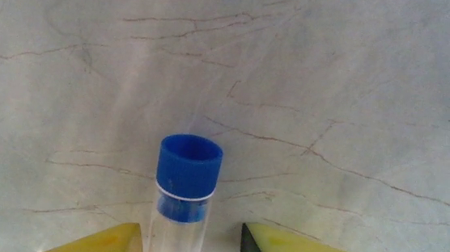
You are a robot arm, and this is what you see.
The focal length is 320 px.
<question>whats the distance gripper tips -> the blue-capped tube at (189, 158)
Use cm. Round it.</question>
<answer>3</answer>
